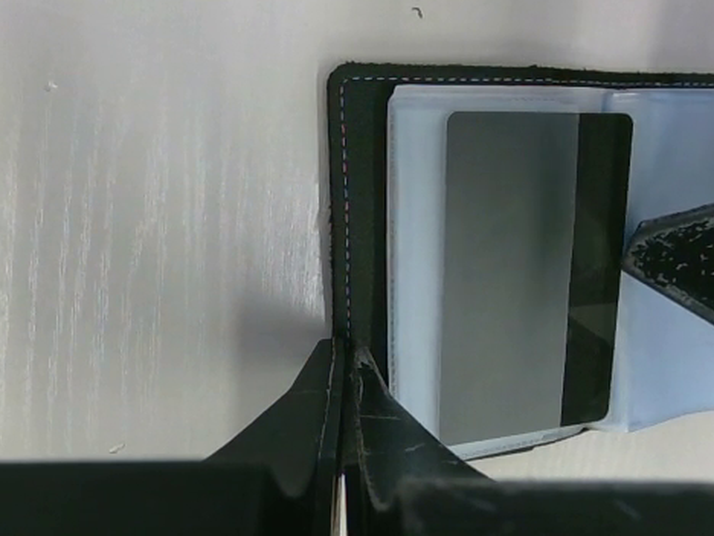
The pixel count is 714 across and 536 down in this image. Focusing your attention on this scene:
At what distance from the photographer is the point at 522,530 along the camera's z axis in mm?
31

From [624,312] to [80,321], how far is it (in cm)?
14.5

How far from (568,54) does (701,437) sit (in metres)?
0.140

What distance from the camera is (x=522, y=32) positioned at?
15.3cm

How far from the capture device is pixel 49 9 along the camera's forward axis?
115mm

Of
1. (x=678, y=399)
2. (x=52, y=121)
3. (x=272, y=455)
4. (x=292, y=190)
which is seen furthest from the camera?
(x=678, y=399)

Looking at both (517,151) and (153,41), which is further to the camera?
(517,151)

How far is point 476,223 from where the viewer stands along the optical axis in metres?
0.150

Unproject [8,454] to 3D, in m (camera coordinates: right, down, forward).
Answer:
(-0.077, 0.041, 0.127)

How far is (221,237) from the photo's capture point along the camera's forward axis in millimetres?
135

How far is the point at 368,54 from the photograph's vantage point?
0.459 feet

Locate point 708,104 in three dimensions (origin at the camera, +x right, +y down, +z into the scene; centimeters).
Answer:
(9.9, -4.6, 17.0)

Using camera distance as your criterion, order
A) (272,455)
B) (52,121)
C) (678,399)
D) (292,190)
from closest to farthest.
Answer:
(272,455) → (52,121) → (292,190) → (678,399)

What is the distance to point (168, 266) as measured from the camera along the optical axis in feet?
0.434

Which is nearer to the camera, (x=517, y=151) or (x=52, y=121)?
(x=52, y=121)

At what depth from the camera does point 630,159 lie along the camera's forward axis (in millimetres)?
162

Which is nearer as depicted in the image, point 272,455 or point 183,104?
point 272,455

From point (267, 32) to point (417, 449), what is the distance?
0.311ft

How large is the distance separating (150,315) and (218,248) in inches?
0.85

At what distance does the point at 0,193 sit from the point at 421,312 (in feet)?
0.321

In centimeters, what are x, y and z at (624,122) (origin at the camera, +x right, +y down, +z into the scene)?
(7.1, -3.8, 16.0)

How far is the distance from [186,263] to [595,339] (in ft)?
0.378

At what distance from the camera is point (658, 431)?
0.199m
